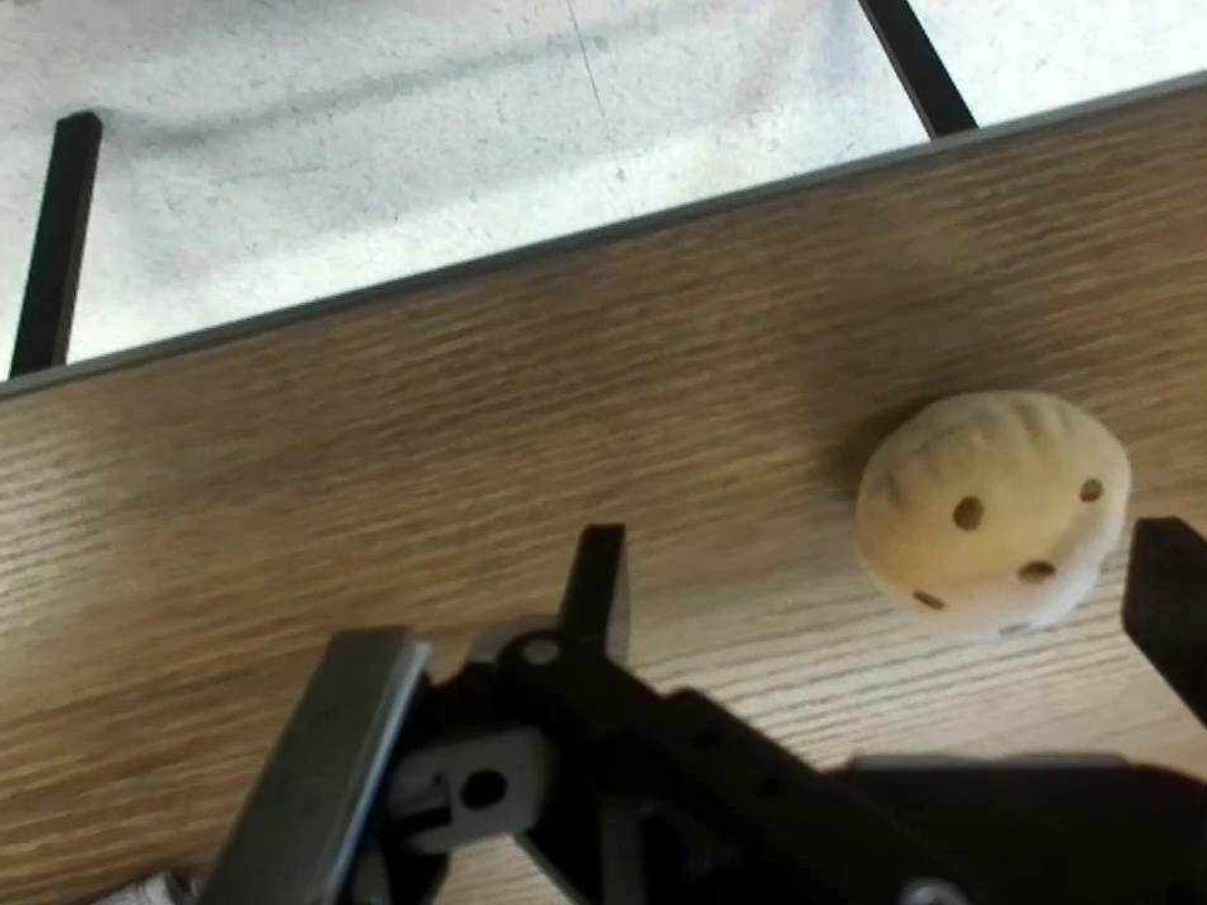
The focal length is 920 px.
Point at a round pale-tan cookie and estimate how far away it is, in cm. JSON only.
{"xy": [992, 504], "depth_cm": 15.9}
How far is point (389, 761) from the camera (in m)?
0.10
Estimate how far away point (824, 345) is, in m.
0.18
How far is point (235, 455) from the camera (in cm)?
17.5
